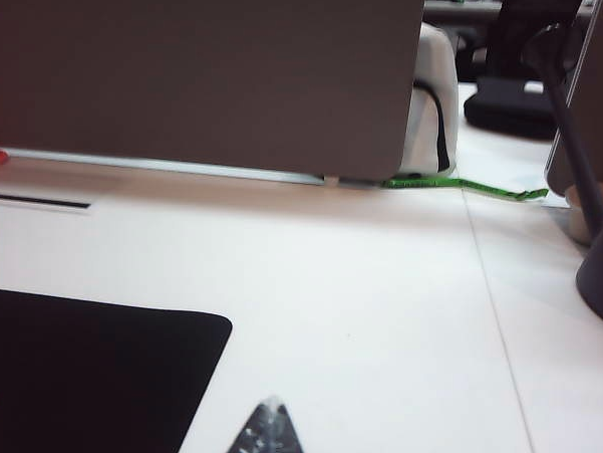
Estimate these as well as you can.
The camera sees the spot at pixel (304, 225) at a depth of 0.603 m.
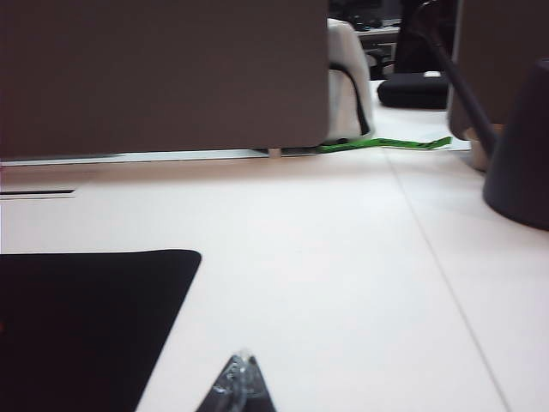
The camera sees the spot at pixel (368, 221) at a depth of 0.489 m.
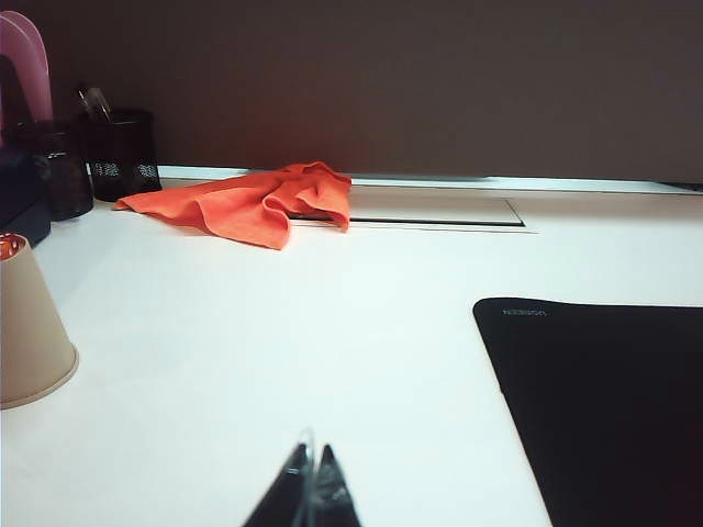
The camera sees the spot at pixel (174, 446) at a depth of 0.294 m.
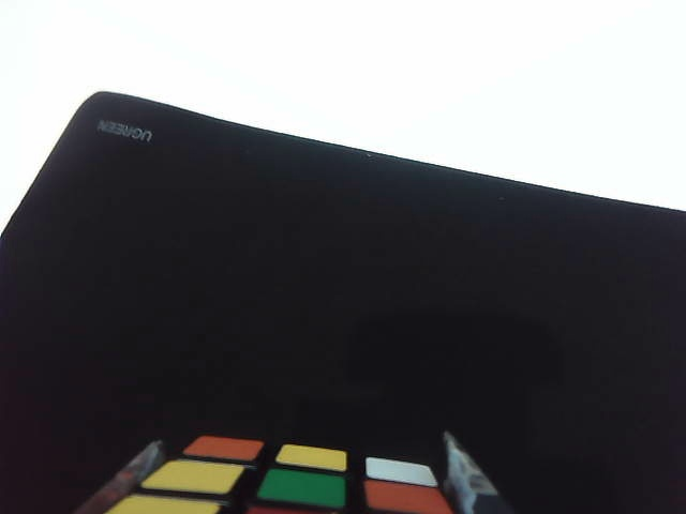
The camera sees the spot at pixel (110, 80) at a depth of 0.299 m.
